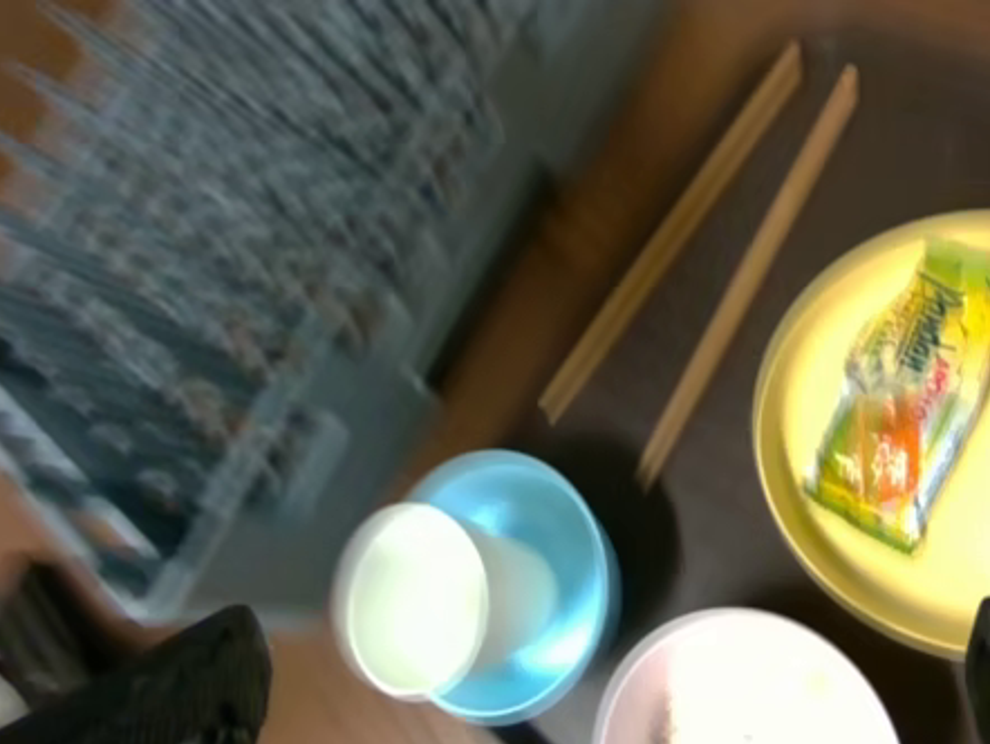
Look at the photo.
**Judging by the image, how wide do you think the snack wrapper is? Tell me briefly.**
5.9 cm

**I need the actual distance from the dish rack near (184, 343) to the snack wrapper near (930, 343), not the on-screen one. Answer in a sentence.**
It comes to 48.1 cm.

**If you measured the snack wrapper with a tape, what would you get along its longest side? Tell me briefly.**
Somewhere around 13.6 cm.

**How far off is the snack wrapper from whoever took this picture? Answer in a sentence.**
I'd say 32.4 cm.

